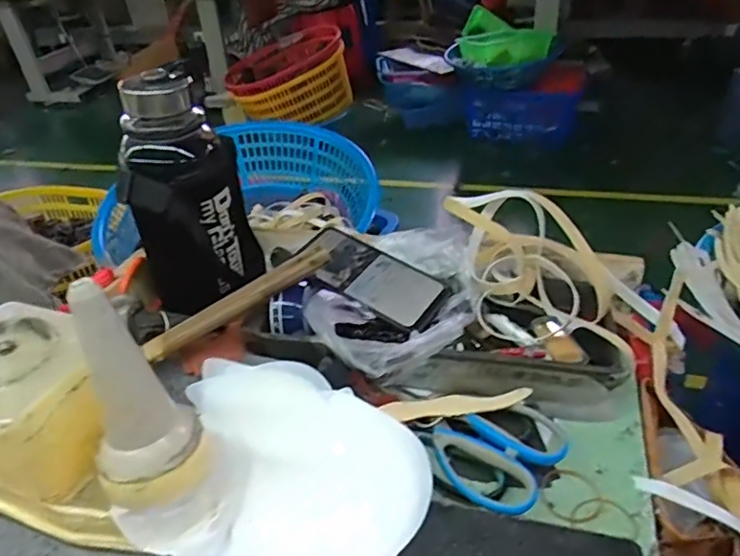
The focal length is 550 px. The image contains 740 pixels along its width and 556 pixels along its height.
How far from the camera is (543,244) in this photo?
1.794ft

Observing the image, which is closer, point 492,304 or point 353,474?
point 353,474

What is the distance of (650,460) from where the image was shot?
0.46 m

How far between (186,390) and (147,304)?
0.17 metres

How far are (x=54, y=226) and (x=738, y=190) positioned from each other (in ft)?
7.88

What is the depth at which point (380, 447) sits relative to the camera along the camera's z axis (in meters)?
0.43

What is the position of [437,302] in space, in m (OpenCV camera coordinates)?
(0.068, 0.025, 0.556)

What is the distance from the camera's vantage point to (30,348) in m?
0.39

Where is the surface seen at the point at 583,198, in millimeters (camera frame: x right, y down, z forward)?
(853, -316, 2216)

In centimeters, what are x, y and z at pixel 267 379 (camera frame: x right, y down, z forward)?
(-9.0, 9.0, 49.1)

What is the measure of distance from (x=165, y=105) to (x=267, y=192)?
0.76 metres

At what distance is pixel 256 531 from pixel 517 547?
181mm

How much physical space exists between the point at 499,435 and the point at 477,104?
217.3 centimetres

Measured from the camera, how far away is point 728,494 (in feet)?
1.49

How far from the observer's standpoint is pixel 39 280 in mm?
1366

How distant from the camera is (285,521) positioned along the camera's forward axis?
1.301ft

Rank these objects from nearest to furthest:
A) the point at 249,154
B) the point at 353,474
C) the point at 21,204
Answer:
the point at 353,474 < the point at 249,154 < the point at 21,204

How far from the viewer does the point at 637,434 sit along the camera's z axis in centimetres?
47.4

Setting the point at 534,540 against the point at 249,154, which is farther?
the point at 249,154

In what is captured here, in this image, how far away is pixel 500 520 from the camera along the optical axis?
39.4cm

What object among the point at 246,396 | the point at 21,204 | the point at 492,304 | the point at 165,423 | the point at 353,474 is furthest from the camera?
the point at 21,204

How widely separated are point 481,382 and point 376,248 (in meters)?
0.18

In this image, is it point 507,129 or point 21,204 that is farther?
point 507,129
